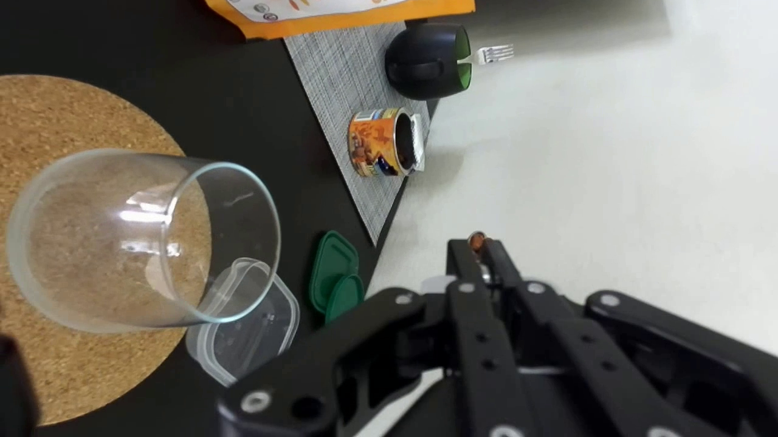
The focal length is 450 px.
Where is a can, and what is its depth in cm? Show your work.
Position in the image: (382, 155)
Edge pixels: (380, 109), (382, 174)
Span in pixels = √((382 − 380)² + (174 − 109)²) = 65 px
Actual span ≈ 7.7 cm
Depth = focal length × actual span / span in pixels = 450 × 7.7 / 65 = 53.3 cm
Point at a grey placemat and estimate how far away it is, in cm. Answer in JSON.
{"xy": [336, 55], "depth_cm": 51.1}
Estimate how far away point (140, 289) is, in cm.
17.9
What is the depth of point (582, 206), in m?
0.605
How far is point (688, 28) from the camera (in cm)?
82.3
